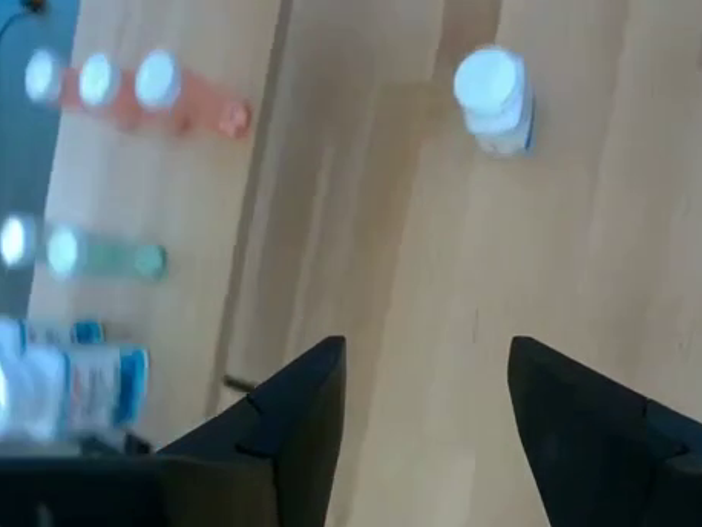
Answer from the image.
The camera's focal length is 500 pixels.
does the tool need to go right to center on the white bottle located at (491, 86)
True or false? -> true
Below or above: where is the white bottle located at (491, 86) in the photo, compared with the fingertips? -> above
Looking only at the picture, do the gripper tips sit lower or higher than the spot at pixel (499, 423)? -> higher
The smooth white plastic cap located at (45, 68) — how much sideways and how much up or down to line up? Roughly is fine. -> left by 0.21 m, up by 0.07 m
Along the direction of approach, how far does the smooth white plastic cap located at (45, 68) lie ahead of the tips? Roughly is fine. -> 0.22 m
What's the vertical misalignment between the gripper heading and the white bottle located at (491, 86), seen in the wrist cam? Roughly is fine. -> up by 0.06 m
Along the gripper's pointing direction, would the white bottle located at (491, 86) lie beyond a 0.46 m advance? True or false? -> false
